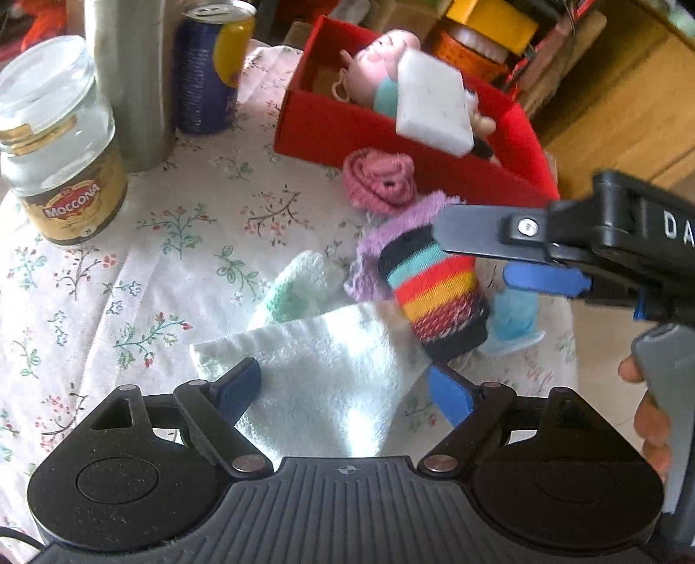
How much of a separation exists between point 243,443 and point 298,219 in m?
0.195

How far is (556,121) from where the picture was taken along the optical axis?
691 millimetres

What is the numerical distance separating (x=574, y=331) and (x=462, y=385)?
314 mm

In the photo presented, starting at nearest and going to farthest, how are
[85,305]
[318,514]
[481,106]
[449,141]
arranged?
[318,514] → [85,305] → [449,141] → [481,106]

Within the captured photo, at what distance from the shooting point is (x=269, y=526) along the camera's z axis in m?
0.043

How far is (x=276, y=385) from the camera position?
155 millimetres

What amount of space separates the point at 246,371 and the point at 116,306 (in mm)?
118

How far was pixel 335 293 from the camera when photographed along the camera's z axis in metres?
0.215

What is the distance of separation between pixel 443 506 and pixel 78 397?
8.16 inches

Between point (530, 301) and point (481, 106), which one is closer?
point (530, 301)

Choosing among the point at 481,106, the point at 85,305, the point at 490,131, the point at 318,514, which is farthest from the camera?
the point at 481,106

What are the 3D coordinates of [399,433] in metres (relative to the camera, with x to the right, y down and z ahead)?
(0.037, 0.098, 0.210)

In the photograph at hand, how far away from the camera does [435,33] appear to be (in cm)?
58.2

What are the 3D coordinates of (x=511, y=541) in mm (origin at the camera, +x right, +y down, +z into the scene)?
(27, 41, 37)

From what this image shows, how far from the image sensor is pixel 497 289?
28.9 cm

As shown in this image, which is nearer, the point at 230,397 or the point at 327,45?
the point at 230,397

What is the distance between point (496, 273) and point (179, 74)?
32.4 cm

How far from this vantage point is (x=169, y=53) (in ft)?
0.454

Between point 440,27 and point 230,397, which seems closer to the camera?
point 230,397

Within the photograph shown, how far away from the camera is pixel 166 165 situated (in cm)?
21.4

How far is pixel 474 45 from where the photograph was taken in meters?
0.575

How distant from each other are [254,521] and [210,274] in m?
0.182

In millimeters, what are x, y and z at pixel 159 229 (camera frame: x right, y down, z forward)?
(-131, -44, 197)
